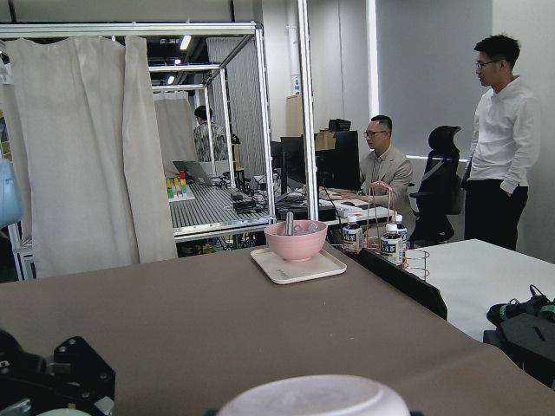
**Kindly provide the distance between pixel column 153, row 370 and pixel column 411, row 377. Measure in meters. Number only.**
0.44

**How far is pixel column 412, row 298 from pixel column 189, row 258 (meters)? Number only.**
0.74

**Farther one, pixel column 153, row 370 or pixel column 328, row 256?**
pixel column 328, row 256

